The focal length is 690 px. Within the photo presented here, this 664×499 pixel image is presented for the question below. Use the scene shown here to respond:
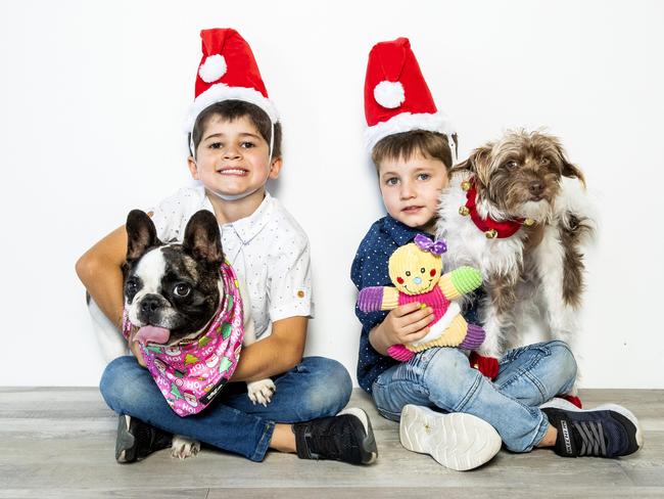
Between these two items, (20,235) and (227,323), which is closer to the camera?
(227,323)

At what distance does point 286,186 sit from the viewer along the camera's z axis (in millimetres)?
2672

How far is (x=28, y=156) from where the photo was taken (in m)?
2.68

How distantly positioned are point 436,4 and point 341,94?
49cm

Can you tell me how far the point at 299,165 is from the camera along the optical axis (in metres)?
2.66

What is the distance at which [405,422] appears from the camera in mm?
2162

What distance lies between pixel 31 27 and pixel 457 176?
171cm

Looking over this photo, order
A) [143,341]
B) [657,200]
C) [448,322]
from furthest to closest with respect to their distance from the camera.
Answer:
[657,200] → [448,322] → [143,341]

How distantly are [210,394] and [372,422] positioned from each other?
2.17 ft

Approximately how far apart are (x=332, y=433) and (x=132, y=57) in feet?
5.24

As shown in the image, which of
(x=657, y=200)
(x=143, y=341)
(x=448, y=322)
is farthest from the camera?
(x=657, y=200)

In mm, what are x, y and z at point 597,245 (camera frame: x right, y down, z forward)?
(1047, -14, 2711)

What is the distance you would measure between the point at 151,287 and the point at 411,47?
4.46 feet

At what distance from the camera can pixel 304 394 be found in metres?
2.15

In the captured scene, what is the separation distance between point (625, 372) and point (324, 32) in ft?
5.93

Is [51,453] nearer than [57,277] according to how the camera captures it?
Yes

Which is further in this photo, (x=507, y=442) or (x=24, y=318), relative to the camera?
(x=24, y=318)

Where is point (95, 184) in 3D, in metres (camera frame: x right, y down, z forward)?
(-0.93, -0.25, 2.69)

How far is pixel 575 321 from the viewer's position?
2451 mm

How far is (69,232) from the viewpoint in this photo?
8.91 feet

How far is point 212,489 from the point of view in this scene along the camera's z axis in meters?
1.84

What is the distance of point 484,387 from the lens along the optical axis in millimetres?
2049

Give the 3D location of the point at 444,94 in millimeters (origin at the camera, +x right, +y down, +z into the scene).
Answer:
(436, -597, 2648)
